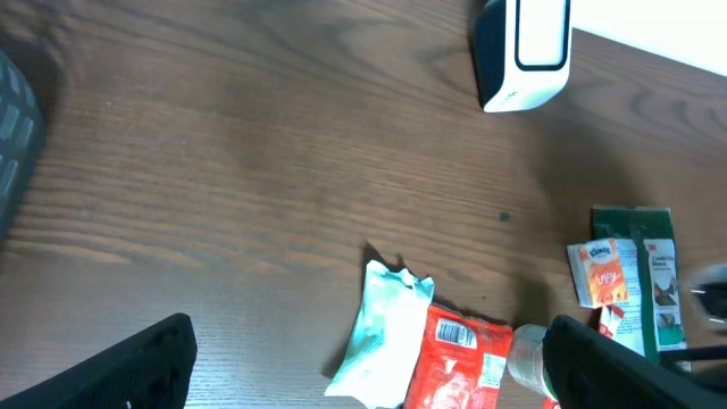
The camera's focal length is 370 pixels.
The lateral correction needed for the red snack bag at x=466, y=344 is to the right.
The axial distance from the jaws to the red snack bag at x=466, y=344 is 19.5 cm.
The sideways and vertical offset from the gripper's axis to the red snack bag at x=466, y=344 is 9.9 cm right and 21.2 cm down.
